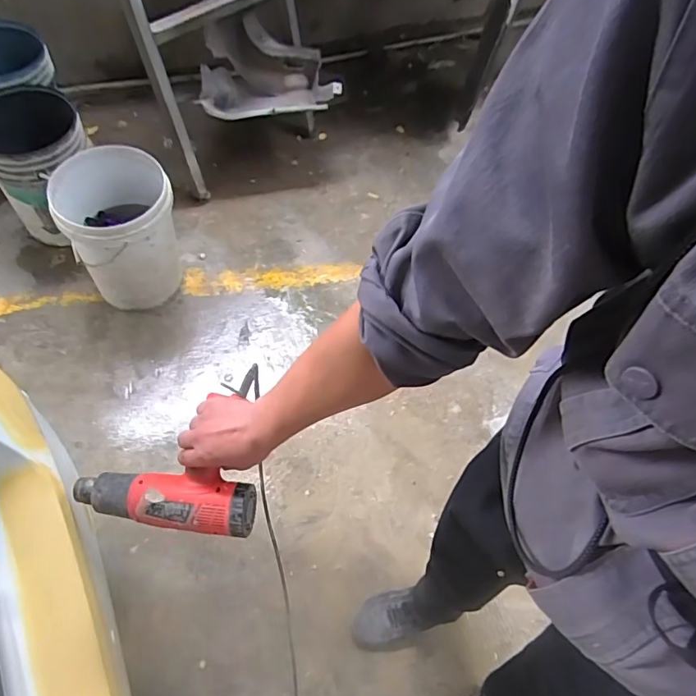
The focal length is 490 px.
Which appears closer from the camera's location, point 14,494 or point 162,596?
point 14,494

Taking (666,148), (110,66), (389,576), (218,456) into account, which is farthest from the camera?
(110,66)

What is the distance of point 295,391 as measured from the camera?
456 millimetres

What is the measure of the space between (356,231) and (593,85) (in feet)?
5.56

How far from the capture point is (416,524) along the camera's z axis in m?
1.31

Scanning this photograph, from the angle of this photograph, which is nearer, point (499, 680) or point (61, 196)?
point (499, 680)

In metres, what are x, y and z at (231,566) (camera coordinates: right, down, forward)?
(-0.304, 0.570, 1.181)

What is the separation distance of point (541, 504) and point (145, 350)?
1.34 metres

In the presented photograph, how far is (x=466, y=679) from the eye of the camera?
1.12m

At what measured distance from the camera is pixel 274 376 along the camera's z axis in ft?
4.92

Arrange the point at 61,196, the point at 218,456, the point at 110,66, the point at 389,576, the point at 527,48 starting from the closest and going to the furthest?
1. the point at 527,48
2. the point at 218,456
3. the point at 389,576
4. the point at 61,196
5. the point at 110,66

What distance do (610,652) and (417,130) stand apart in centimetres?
218.8

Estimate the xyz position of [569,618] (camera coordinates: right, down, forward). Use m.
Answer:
(0.164, 0.206, 0.371)

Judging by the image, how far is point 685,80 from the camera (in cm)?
18.6

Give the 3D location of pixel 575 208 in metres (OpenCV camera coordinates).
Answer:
(0.091, -0.055, 0.226)

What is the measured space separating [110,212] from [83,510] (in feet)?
3.78

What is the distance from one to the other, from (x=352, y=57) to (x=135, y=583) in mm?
2470

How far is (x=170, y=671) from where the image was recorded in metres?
0.99

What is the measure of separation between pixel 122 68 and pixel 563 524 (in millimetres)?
2560

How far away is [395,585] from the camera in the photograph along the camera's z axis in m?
1.19

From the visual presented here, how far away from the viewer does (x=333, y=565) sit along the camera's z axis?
121.0cm

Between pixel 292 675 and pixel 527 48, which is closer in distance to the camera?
pixel 527 48

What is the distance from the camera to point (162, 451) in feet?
4.36
